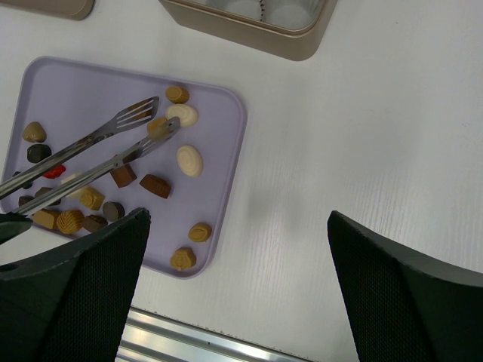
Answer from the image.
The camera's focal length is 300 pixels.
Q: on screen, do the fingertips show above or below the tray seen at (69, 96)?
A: Below
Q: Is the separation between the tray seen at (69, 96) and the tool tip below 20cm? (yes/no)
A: No
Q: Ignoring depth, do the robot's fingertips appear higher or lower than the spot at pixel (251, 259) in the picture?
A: Higher
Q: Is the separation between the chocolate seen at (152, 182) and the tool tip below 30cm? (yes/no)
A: Yes
